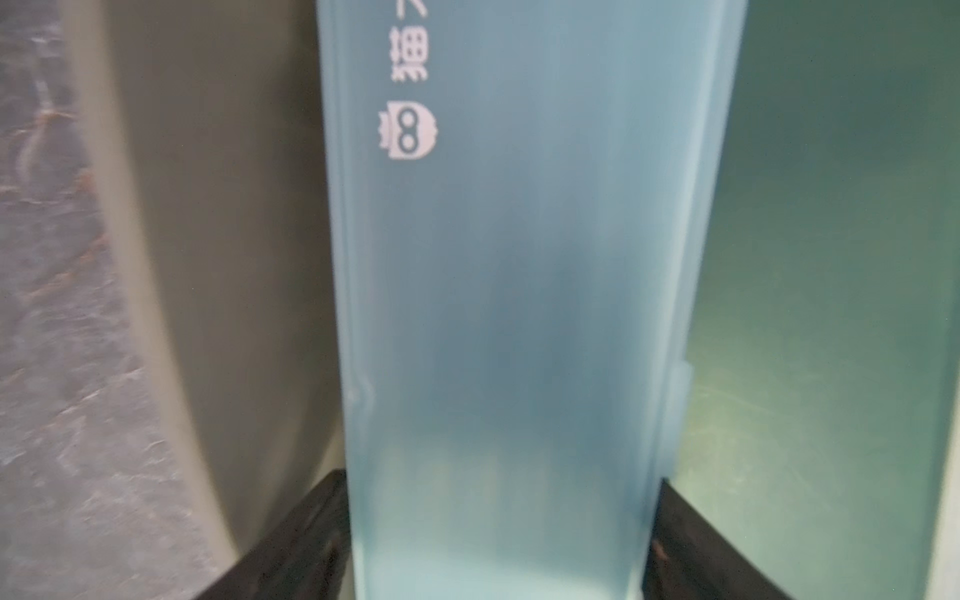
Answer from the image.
How far is the light blue case near (581, 90) from the fingertips, broken down into sideways, up-down and forward-back, in inches? Roughly is fine. Count right and down and forward as positive.

(1, -4, 1)

